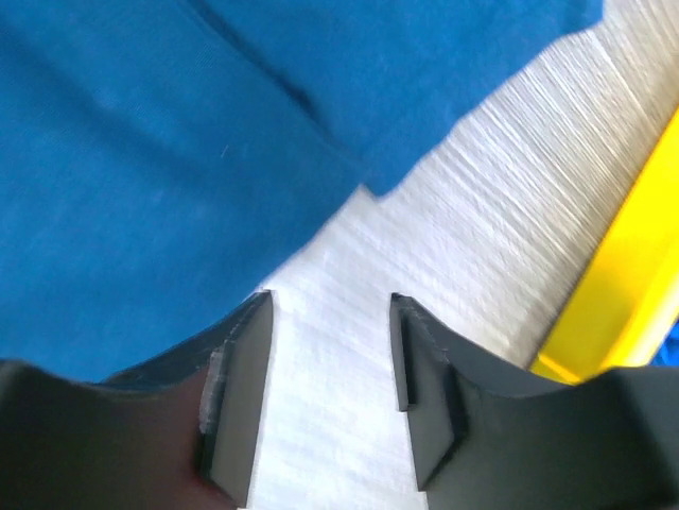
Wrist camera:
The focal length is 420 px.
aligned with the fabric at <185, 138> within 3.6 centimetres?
Nope.

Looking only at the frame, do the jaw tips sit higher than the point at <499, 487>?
Yep.

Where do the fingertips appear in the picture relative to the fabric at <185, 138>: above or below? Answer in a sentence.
The fingertips appear below the fabric at <185, 138> in the picture.

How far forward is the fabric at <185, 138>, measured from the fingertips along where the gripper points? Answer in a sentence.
In the gripper's forward direction, the gap from the tips to the fabric at <185, 138> measures 5.2 centimetres.

